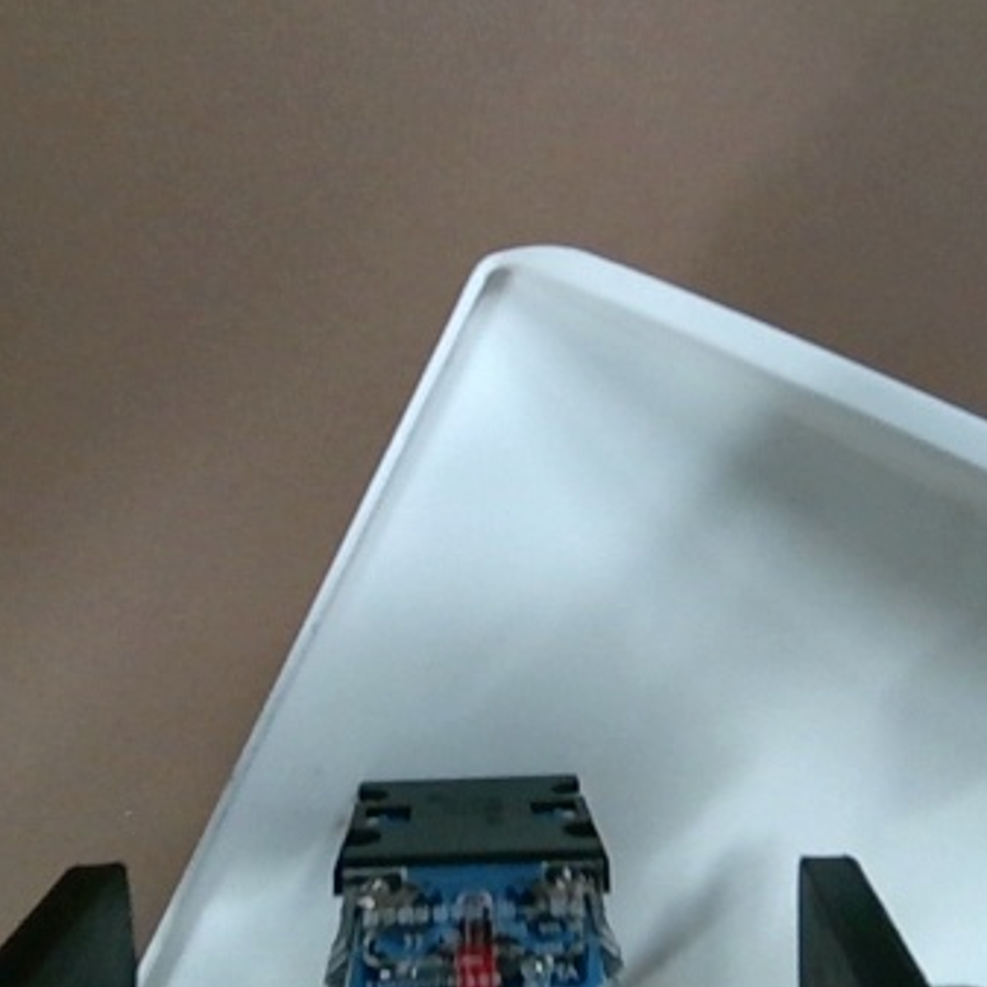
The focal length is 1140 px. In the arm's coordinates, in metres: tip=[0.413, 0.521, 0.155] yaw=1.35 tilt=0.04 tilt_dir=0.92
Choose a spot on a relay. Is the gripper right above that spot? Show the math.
Relay: at (467, 947)
Where the gripper would land: (465, 879)
Error right in the image ≈ 0.000 m
Error up in the image ≈ -0.004 m
Image right, in the arm's axes = (cos(yaw), sin(yaw)) = (cos(1.35), sin(1.35)) = (0.219, 0.976)
Image up, in the arm's axes = (-sin(yaw), cos(yaw)) = (-0.976, 0.219)
Move = error right × image right + error up × image up = 0.000 × (0.219, 0.976) + (-0.004) × (-0.976, 0.219) = (0.004, -0.001) m
New position = tip + move = (0.413, 0.521) + (0.004, -0.001) = (0.417, 0.520) m
Distance to move = √(0.004² + (-0.001)²) = 0.004 m
Lined up (within 0.02 m)? 0.004 < 0.02, so yes
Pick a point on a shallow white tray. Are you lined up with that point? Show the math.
Shallow white tray: at (827, 637)
Where the gripper would land: (465, 879)
Error right in the image ≈ 0.065 m
Error up in the image ≈ 0.022 m
Image right, in the arm's axes = (cos(yaw), sin(yaw)) = (cos(1.35), sin(1.35)) = (0.219, 0.976)
Image up, in the arm's axes = (-sin(yaw), cos(yaw)) = (-0.976, 0.219)
Move = error right × image right + error up × image up = 0.065 × (0.219, 0.976) + 0.022 × (-0.976, 0.219) = (-0.007, 0.068) m
New position = tip + move = (0.413, 0.521) + (-0.007, 0.068) = (0.406, 0.589) m
Distance to move = √((-0.007)² + 0.068²) = 0.068 m
Lined up (within 0.02 m)? 0.068 ≥ 0.02, so no
